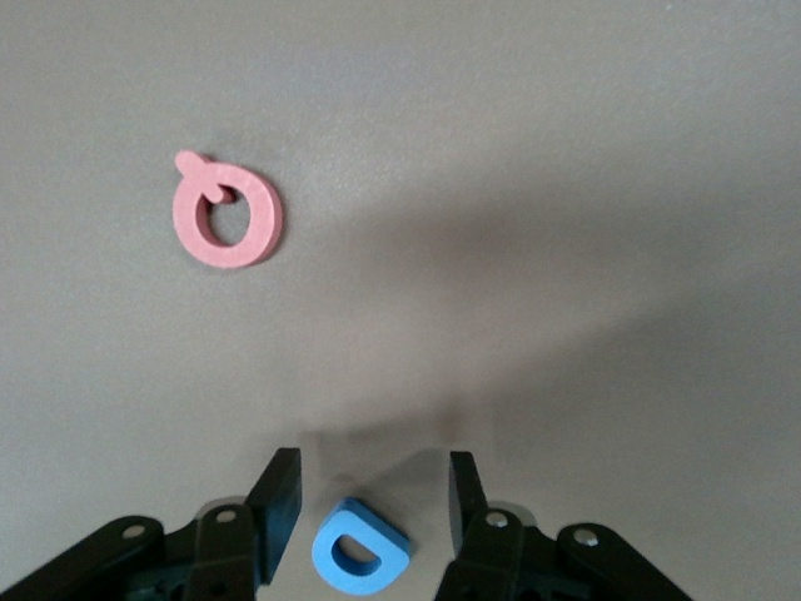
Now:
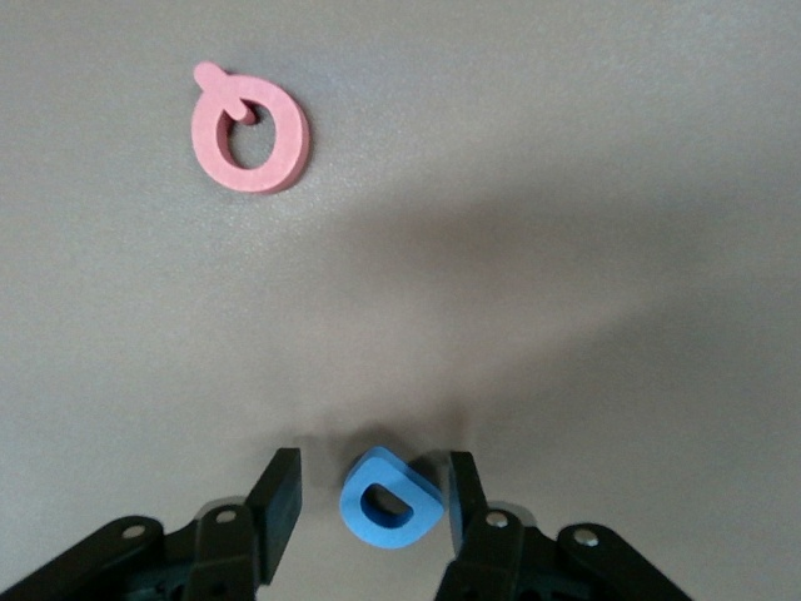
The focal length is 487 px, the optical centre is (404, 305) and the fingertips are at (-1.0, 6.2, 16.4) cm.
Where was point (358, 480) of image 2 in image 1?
[330, 530]
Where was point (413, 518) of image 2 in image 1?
[381, 568]
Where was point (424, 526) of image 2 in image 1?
[392, 575]
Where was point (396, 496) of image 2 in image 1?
[364, 546]
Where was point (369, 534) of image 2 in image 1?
[340, 581]
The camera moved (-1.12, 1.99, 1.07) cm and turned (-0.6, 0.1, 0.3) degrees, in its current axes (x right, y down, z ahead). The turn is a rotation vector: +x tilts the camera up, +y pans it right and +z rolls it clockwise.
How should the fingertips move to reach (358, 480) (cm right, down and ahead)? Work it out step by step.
Same point in image 1: (330, 530)
Lens distortion: small
Without the rotation = (330, 530) rotated by (0.6, -0.1, -0.3) degrees = (331, 524)
Shift in y = 524 - 480 = 44 px
Pixels from centre = 524 - 305 = 219 px
Depth = (focal length * move down - pixels from centre * move ahead) / shift = (487 * 1.99 - 219 * 1.07) / 44 = (969.13 - 234.33) / 44 = 734.8 / 44 = 16.7 cm
Right of the camera = (x - centre x) * depth / focal length = (358 - 404) * 16.7 / 487 = -1.6 cm
Down from the camera = (y - centre y) * depth / focal length = (480 - 305) * 16.7 / 487 = 6.0 cm
From the fingertips = (right, down, depth) - fingertips = (-1.6, 6.0, 16.7) - (-1.0, 6.2, 16.4) = (-0.6, -0.2, 0.3) cm
Between the fingers? yes
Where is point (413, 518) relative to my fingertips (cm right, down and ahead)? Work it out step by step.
Same point in image 1: (381, 568)
Lens distortion: small
Without the rotation = (381, 568) rotated by (0.6, -0.1, -0.3) degrees = (382, 562)
Shift in y = 562 - 518 = 44 px
Pixels from centre = 562 - 305 = 257 px
Depth = (focal length * move down - pixels from centre * move ahead) / shift = (487 * 1.99 - 257 * 1.07) / 44 = (969.13 - 274.99) / 44 = 694.14 / 44 = 15.8 cm
Right of the camera = (x - centre x) * depth / focal length = (413 - 404) * 15.8 / 487 = 0.3 cm
Down from the camera = (y - centre y) * depth / focal length = (518 - 305) * 15.8 / 487 = 6.9 cm
From the fingertips = (right, down, depth) - fingertips = (0.3, 6.9, 15.8) - (-1.0, 6.2, 16.4) = (1.3, 0.7, -0.6) cm
Between the fingers? yes
